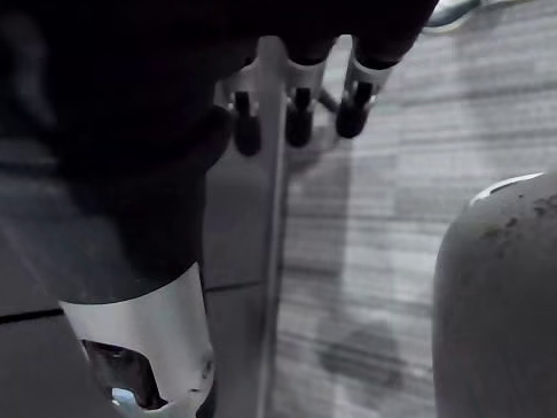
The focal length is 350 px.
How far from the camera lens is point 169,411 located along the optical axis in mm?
91

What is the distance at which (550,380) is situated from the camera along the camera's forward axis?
0.308ft

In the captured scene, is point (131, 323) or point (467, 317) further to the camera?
point (467, 317)

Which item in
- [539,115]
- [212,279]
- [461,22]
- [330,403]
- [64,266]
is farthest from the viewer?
[330,403]

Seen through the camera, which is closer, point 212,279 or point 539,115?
point 212,279

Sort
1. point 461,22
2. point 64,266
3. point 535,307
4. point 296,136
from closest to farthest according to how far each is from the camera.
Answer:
point 64,266, point 535,307, point 296,136, point 461,22

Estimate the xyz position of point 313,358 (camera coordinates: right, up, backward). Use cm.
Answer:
(7.0, -29.3, -67.7)

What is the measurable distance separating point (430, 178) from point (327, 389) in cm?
44.0

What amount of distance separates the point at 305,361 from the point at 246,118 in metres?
0.65

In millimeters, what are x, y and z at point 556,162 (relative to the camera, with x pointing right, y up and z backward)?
(407, 68, -470)

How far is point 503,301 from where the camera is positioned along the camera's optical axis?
10.9 centimetres

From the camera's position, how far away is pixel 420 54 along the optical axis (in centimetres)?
57.3

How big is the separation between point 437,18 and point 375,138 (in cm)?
21.9

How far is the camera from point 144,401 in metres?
0.09

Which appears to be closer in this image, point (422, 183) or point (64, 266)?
point (64, 266)

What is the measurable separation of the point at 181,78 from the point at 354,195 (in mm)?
606

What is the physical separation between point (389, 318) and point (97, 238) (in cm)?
61.0

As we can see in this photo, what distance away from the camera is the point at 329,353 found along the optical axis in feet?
2.16

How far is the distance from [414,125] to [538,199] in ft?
1.66

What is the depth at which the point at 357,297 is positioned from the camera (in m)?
0.63

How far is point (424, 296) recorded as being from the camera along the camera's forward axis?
56.6 cm

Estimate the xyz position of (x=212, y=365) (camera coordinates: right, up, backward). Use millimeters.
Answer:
(-19, -46, -104)

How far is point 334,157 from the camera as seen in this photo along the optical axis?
660 millimetres
